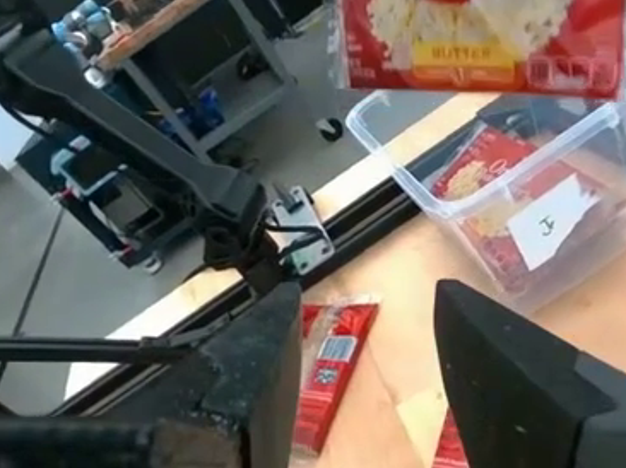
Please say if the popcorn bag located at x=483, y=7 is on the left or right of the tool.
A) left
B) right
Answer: B
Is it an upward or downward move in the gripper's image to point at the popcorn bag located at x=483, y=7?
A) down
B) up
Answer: B
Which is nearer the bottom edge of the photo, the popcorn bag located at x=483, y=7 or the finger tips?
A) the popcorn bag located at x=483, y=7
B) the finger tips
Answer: B
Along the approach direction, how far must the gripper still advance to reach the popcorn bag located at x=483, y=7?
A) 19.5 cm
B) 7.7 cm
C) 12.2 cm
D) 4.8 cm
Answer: A
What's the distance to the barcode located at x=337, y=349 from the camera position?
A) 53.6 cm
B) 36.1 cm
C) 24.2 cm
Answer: A
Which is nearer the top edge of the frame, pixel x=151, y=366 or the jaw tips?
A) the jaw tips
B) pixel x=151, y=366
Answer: A
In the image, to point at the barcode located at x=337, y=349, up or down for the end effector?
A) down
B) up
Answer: A
